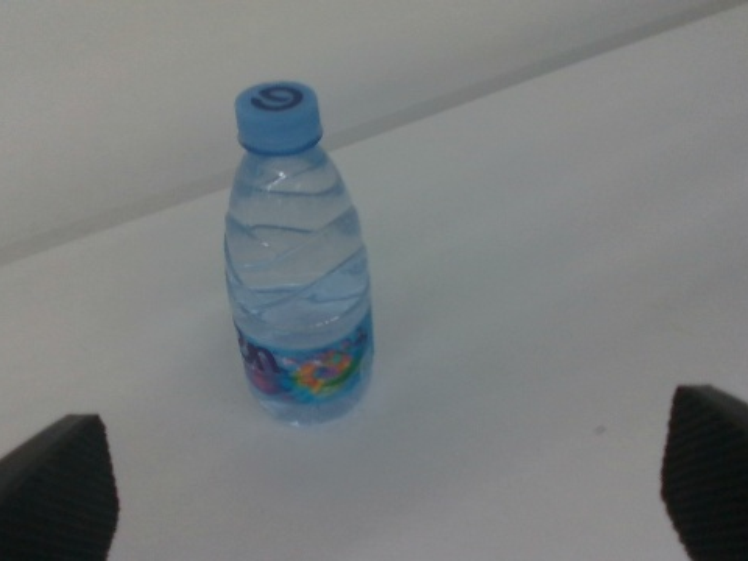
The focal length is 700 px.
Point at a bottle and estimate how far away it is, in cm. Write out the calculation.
Pixel: (298, 264)
Edges: (227, 262), (361, 244)
Apparent size = √((361 − 227)² + (262 − 244)²) = 135 px
Actual size ≈ 5.9 cm
Depth = focal length × actual size / apparent size = 700 × 5.9 / 135 = 30.6 cm
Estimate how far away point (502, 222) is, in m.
0.489
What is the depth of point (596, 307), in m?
0.418
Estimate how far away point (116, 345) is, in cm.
41.8
